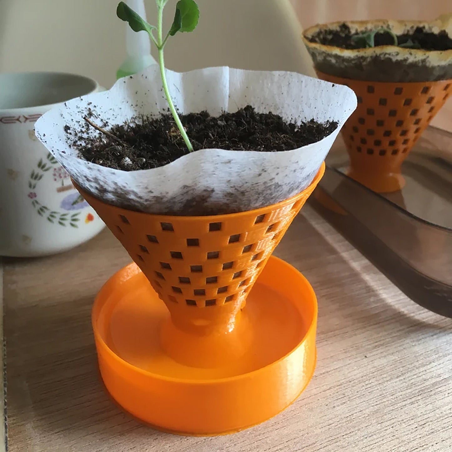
Input: Which of these is closer to the viewer: the dark soil in filter at 200,132 or the green leaf sprout at 370,39?
Output: The nearer one is the dark soil in filter.
Input: How far would I have to move to get from the orange conical planter at 205,319 to the stem of seedling at 165,82 in a straight line? No need to be exact.
Output: My estimate is 108 millimeters.
Input: Any idea how wide the orange conical planter at 205,319 is? No need to be exact.
Output: About 96 millimeters.
Input: How long does the dark soil in filter at 200,132 measure from end to end? No need to be exact.
Output: My estimate is 109 millimeters.
Input: I need the length of the stem of seedling at 165,82. No need to be exact.
Output: I'd say 58 millimeters.
